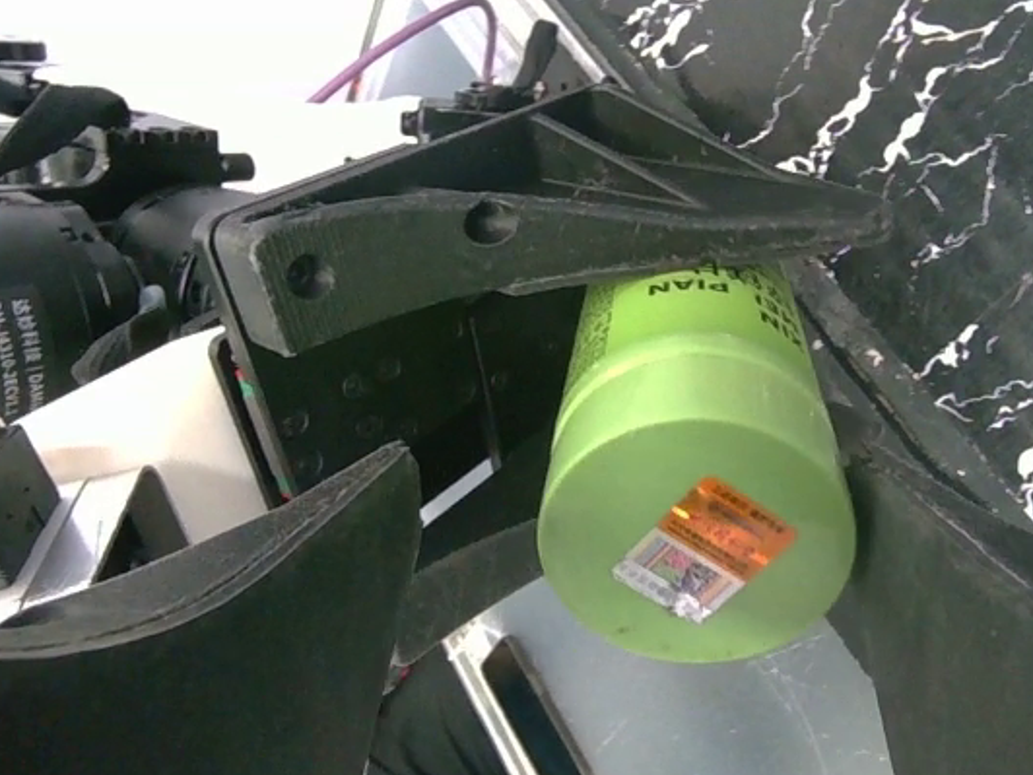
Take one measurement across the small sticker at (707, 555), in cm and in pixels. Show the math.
Physical size: about 1.7 cm
Edge pixels: (665, 516), (742, 588)
Size in the image = sqrt((742 - 665)^2 + (588 - 516)^2) = 105 px
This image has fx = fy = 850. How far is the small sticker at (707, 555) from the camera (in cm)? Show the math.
Depth = focal length * physical size / size in the image = 850 * 1.7 / 105 = 13.8 cm
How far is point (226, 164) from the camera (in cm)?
27.2
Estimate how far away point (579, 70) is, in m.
0.594
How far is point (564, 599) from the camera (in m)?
0.138
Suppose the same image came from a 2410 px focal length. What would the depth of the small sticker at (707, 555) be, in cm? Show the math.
Depth = focal length * physical size / size in the image = 2410 * 1.7 / 105 = 39.0 cm
